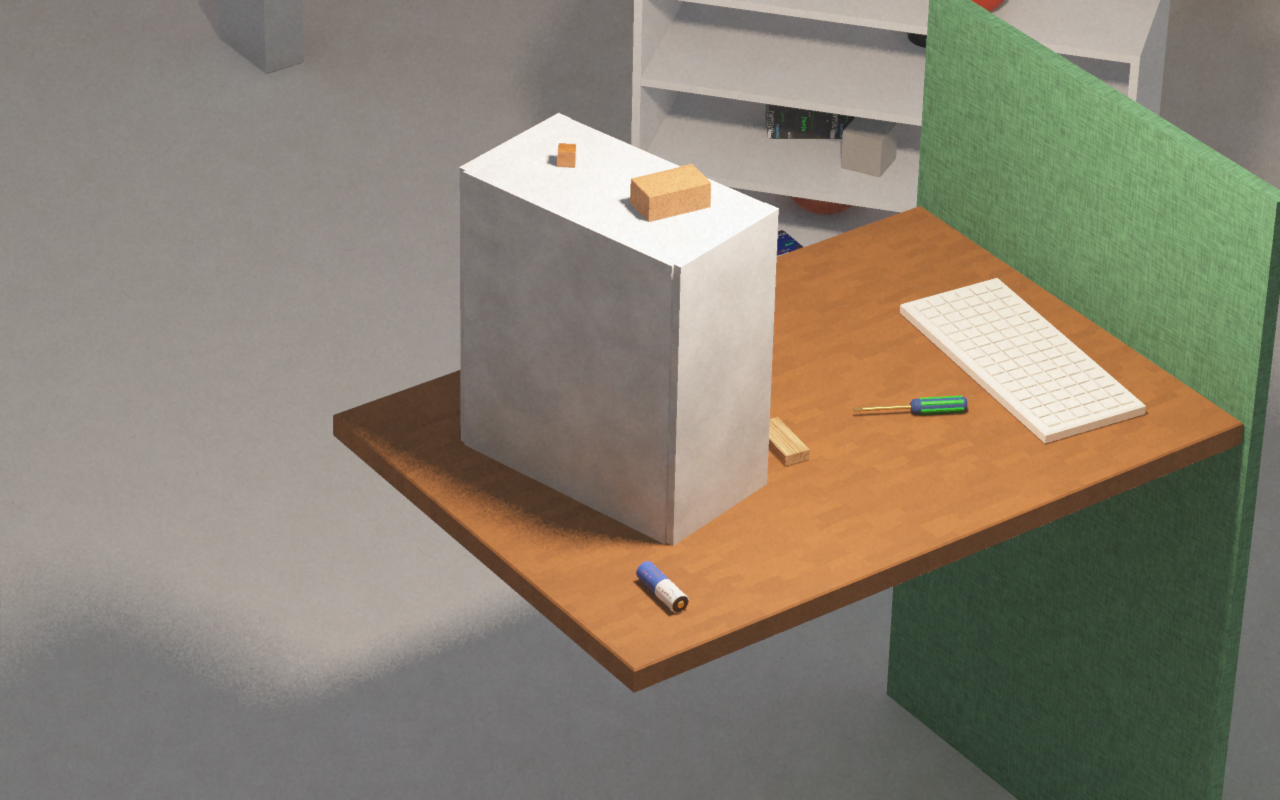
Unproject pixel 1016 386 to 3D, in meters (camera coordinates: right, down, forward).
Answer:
(0.412, -0.015, 4.772)

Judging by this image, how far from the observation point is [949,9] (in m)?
4.97

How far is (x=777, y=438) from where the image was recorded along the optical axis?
4.68m

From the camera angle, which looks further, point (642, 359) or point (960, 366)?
point (960, 366)

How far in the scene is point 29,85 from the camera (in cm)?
683.7

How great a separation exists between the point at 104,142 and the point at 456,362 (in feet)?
2.73

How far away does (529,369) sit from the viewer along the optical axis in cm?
456.2

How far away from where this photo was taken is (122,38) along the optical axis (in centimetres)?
697.4

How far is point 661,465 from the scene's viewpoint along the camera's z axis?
4.49 m

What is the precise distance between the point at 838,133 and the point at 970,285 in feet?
3.19

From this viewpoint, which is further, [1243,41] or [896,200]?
[1243,41]

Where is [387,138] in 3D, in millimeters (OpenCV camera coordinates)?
(-389, -403, 6717)

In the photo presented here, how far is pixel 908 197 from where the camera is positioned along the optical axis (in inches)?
227.19

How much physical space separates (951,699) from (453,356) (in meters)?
1.10

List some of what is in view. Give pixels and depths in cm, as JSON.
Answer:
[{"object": "block", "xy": [786, 444], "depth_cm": 467.0}, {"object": "box", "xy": [670, 192], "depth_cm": 441.5}]

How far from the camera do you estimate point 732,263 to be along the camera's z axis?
4.42m

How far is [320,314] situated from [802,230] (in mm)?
762

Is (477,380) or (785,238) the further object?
(785,238)
